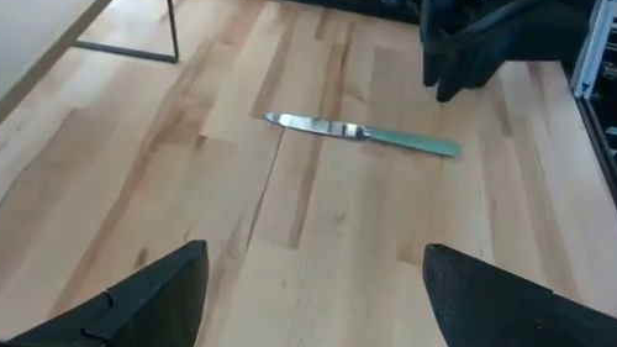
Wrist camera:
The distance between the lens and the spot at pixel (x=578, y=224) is 41.5 centimeters.
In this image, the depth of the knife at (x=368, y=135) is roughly 45.5 centimeters.
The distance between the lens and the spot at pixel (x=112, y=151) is 39.5 centimeters.
